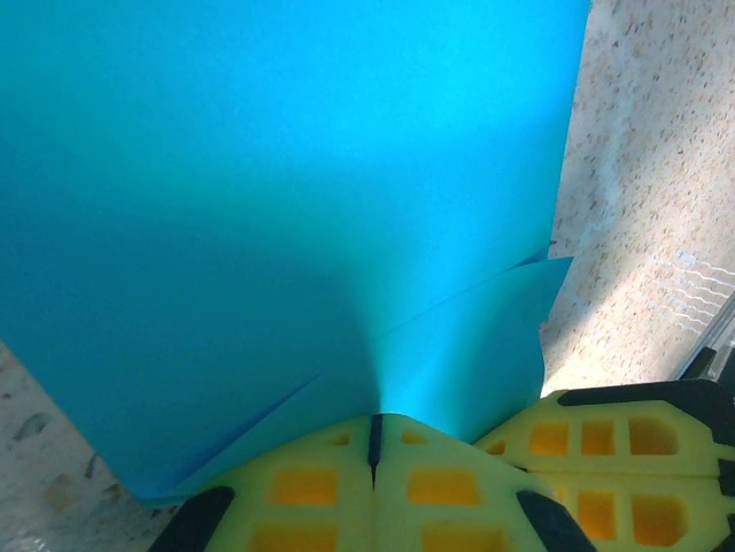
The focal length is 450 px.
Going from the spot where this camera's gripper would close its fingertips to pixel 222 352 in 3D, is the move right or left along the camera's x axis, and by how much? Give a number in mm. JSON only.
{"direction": "left", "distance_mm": 22}

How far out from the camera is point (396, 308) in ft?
0.277

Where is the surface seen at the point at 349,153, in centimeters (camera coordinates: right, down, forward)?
(-0.3, -1.7, 6.4)

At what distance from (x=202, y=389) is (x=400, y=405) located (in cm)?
4.7

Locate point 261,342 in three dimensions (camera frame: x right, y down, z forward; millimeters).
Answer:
(-16, 10, 67)

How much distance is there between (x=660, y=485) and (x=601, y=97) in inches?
3.52

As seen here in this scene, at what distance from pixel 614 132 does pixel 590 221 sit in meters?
0.025

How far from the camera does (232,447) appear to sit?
70mm

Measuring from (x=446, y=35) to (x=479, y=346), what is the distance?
2.77 inches

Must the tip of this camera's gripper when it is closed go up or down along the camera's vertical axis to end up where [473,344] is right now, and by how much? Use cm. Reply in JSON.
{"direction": "up", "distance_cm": 1.8}

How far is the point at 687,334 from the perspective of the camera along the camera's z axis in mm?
330

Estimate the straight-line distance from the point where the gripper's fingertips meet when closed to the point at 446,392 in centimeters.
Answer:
2.4

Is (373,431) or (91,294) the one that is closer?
(91,294)

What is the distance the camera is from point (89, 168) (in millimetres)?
44

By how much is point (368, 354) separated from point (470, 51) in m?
0.055

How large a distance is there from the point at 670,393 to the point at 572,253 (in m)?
0.044

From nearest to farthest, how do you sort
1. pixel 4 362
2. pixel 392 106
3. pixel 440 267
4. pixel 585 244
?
pixel 4 362 < pixel 392 106 < pixel 440 267 < pixel 585 244

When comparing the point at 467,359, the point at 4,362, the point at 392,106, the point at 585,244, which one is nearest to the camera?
the point at 4,362

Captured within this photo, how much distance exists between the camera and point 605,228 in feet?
0.465

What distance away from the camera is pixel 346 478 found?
6.7 cm

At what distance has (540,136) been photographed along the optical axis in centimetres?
9.5

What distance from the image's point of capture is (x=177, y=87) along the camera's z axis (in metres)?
0.047

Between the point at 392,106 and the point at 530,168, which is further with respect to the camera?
the point at 530,168

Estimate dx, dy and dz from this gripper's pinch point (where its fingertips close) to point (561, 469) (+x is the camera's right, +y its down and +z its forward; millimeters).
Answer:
(46, 13, 16)

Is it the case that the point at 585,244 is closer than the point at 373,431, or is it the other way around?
the point at 373,431

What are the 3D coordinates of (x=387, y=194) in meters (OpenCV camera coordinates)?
(0.003, -0.013, 0.072)

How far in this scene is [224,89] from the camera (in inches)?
1.96
